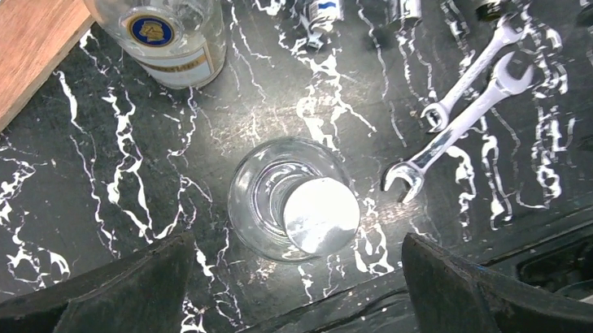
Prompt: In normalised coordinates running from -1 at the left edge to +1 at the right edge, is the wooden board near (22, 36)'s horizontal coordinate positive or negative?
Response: negative

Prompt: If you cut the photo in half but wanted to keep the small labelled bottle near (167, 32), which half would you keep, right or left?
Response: left

